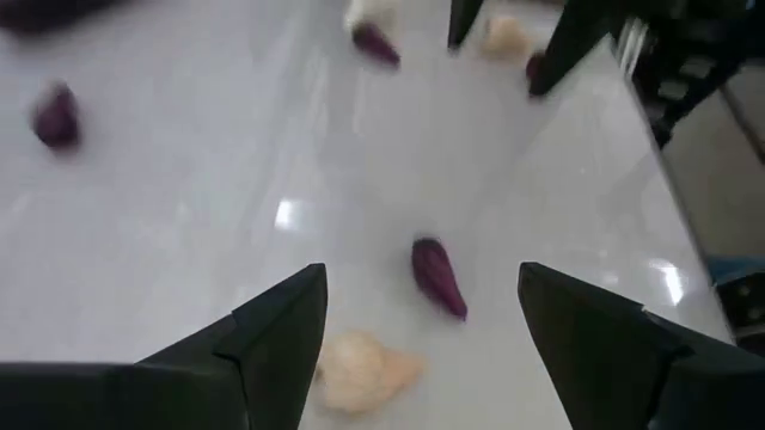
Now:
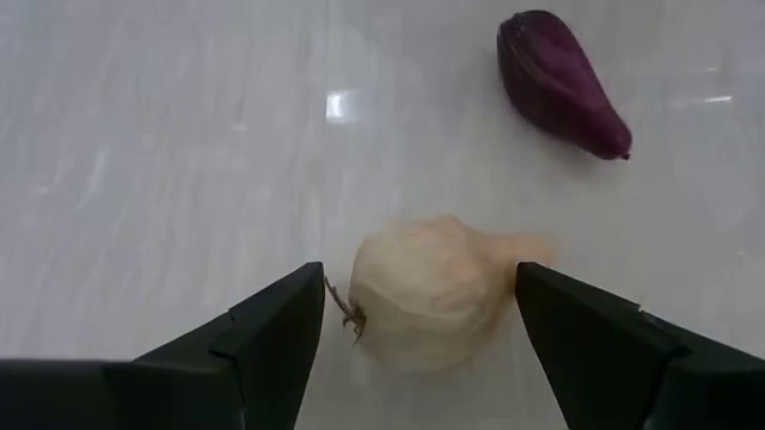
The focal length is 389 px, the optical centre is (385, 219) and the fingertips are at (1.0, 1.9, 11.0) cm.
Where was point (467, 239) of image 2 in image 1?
[377, 349]
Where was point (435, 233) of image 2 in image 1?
[363, 339]
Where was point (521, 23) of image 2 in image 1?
[426, 246]
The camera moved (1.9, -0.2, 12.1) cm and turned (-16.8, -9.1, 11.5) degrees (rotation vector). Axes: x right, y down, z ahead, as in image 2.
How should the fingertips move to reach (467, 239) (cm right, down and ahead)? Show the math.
Same point in image 1: (377, 349)
Lens distortion: small, but there's too little parallax to triangulate reliably
Estimated depth ~ 10.7 cm
Right of the camera = (x - centre x) * depth / focal length = (467 - 385) * 10.7 / 389 = 2.3 cm
Down from the camera = (y - centre y) * depth / focal length = (239 - 219) * 10.7 / 389 = 0.6 cm
From the fingertips = (right, down, depth) - fingertips = (2.3, 0.6, 10.7) - (1.0, 1.9, 11.0) = (1.3, -1.3, -0.3) cm
Would the fingertips close on that exact spot? maybe
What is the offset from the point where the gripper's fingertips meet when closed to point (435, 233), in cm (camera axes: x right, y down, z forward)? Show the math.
Same point in image 1: (363, 339)
Lens distortion: small, but there's too little parallax to triangulate reliably
Estimated depth ~ 10.4 cm
Right of the camera = (x - centre x) * depth / focal length = (435 - 385) * 10.4 / 389 = 1.3 cm
Down from the camera = (y - centre y) * depth / focal length = (233 - 219) * 10.4 / 389 = 0.4 cm
From the fingertips = (right, down, depth) - fingertips = (1.3, 0.4, 10.4) - (1.0, 1.9, 11.0) = (0.3, -1.5, -0.6) cm
Would the fingertips close on that exact spot? maybe
